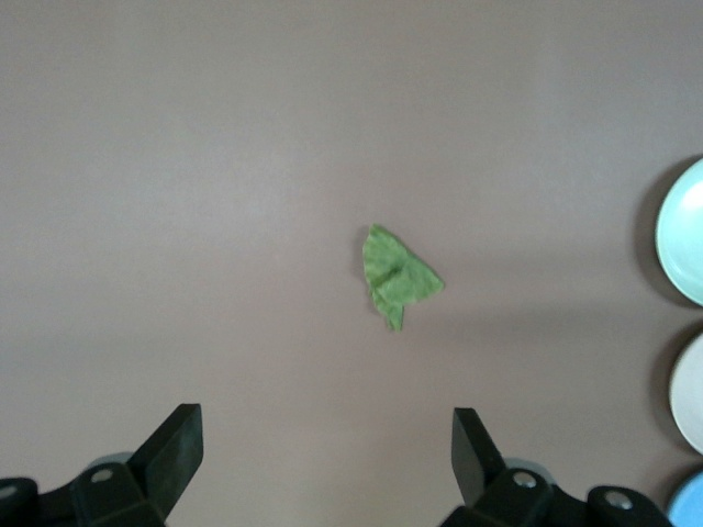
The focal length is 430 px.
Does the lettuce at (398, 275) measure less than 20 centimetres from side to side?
yes
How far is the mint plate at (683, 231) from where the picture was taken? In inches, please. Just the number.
20.8
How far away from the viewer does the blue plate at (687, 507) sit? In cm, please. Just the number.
56.4
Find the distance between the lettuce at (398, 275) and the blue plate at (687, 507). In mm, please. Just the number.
494
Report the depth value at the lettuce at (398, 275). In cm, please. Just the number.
54.9
